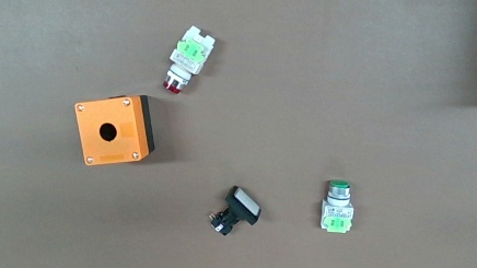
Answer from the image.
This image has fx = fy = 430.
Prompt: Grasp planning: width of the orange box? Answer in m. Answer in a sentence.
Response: My estimate is 0.083 m.

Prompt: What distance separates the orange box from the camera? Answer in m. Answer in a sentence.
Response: The depth is 0.509 m.

